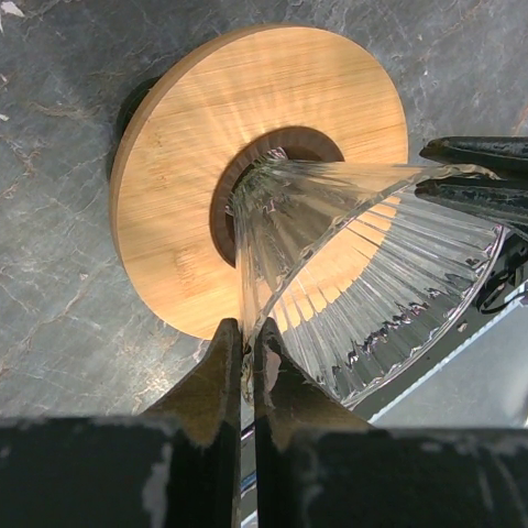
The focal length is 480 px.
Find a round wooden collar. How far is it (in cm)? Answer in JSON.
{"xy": [277, 77], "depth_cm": 14.7}
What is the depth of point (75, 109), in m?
0.213
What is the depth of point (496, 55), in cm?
32.3
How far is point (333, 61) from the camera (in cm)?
15.4
